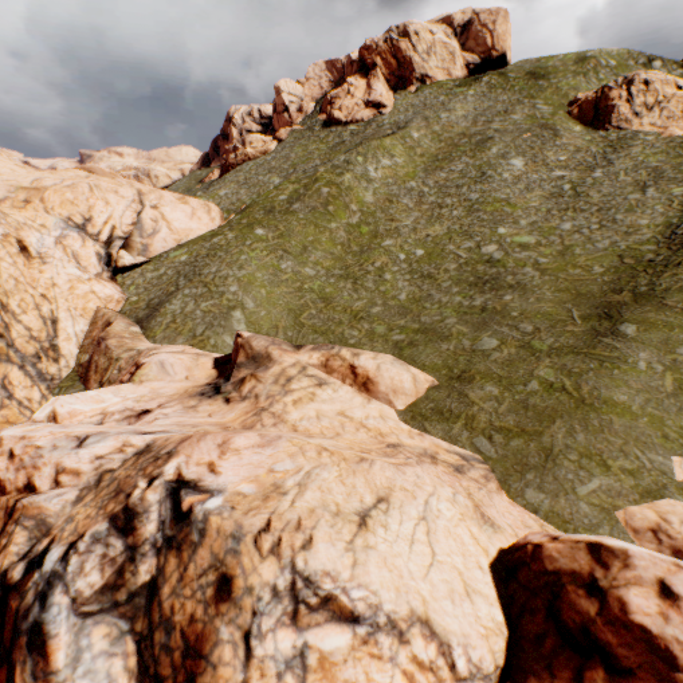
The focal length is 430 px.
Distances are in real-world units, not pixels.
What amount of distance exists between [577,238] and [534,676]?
3050 centimetres

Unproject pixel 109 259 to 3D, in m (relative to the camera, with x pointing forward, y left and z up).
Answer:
(37.14, 20.24, 7.15)

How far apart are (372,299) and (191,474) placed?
892 inches

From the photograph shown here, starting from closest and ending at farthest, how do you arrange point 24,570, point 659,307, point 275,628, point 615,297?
point 275,628 < point 24,570 < point 659,307 < point 615,297

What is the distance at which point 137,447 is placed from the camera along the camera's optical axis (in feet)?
44.5

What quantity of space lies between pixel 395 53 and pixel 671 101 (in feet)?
146

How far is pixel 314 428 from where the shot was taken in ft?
54.5

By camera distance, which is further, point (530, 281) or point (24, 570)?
point (530, 281)

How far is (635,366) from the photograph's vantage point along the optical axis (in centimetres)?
1921

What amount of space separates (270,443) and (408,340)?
51.6ft

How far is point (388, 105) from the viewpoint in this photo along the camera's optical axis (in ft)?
233

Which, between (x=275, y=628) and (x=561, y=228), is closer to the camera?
(x=275, y=628)

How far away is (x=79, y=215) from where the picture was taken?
116 ft

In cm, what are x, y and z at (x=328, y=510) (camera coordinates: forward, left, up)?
(1003, 32, -392)

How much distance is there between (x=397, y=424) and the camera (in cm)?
1934

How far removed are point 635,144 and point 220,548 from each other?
53396 mm

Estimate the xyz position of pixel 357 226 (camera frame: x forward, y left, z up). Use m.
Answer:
(40.76, -1.51, 11.02)

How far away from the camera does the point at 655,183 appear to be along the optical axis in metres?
35.2

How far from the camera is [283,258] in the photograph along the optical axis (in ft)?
118

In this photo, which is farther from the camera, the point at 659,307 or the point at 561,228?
the point at 561,228

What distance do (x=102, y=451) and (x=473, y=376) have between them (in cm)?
1634

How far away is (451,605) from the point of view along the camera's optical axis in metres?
9.27

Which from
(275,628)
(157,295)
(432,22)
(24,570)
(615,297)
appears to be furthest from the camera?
(432,22)
